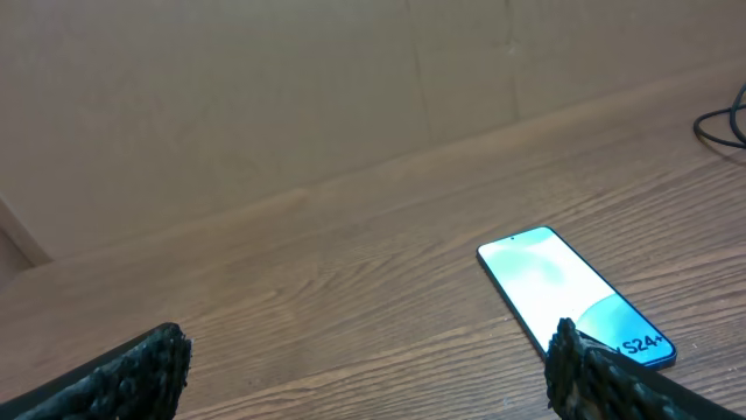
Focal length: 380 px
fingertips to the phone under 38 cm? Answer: yes
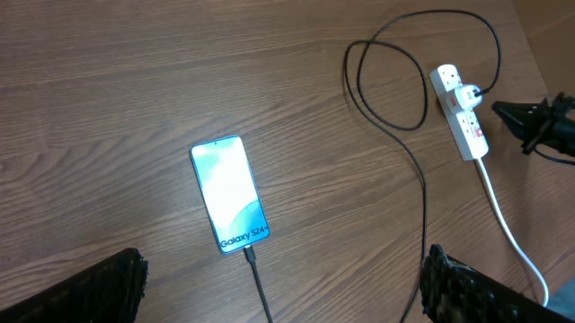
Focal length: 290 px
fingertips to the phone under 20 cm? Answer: no
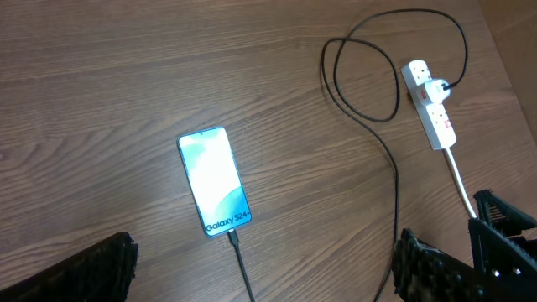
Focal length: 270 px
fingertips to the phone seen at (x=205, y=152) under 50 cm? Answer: yes
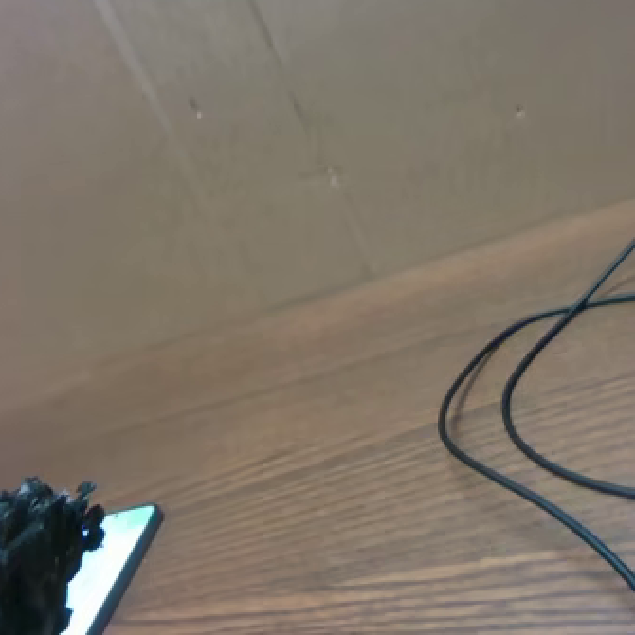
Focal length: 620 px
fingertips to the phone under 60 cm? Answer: yes
